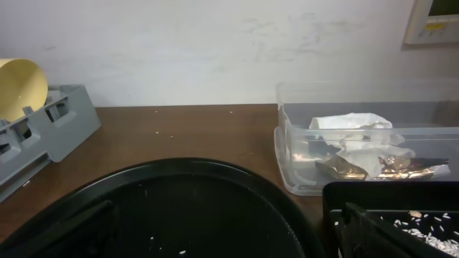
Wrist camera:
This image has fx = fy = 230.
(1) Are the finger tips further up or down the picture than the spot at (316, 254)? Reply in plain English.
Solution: The finger tips are further up in the picture.
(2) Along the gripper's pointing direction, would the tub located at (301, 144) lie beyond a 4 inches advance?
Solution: Yes
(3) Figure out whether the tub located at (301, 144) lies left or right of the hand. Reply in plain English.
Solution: To grasp the tub located at (301, 144), the jaws have to slide right.
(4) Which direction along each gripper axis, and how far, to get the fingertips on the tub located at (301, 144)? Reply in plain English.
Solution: Using the gripper's own axes, the move from the fingertips to the tub located at (301, 144) is 3.6 inches right, 2.6 inches down and 7.2 inches forward.
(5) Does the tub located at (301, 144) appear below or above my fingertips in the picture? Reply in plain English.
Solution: In the picture, the tub located at (301, 144) is above the fingertips.
